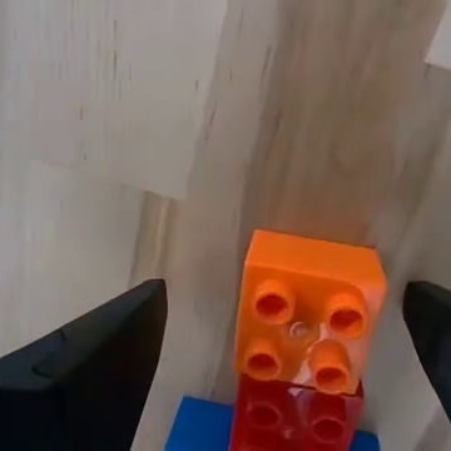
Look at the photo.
Prompt: sideways move needed to align with the blue brick at pixel (197, 427), in cm? Round it.
Response: 3 left

Prompt: Compute the left/right, up/down and forward/back components of the move to the red brick at pixel (298, 414), in the hand frame. (Unit: cm) Round it.
Response: 0 right, 2 down, 2 back

Prompt: Fingertips to the orange short brick at pixel (310, 307), what's the distance, in cm? Round it. Leave out the unit.
Response: 2

Prompt: The blue brick at pixel (197, 427) is how far from the camera, in cm? Round it. Leave out the unit.
Response: 12

